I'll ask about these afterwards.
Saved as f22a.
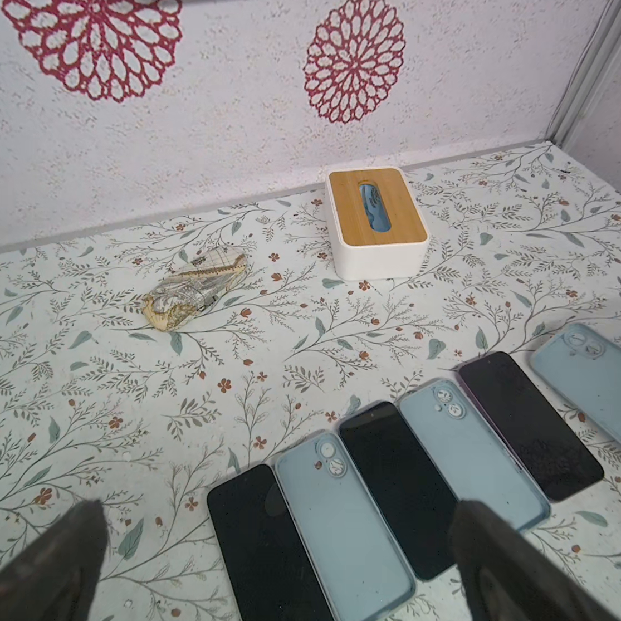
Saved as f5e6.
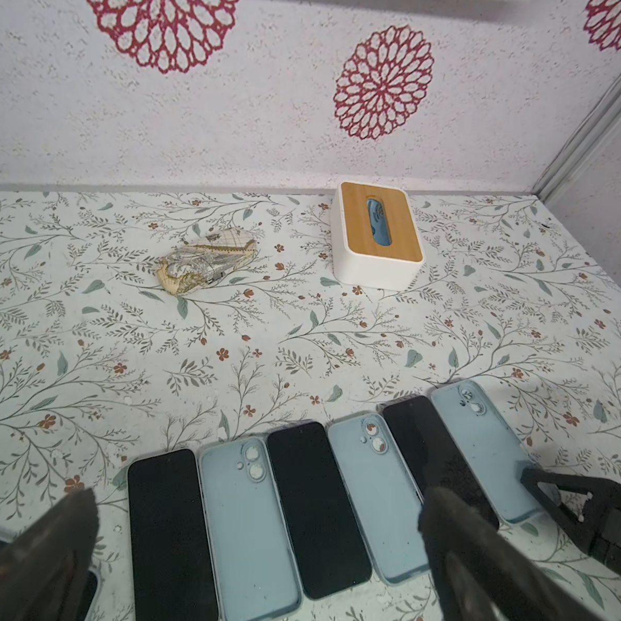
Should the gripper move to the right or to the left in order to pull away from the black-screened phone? right
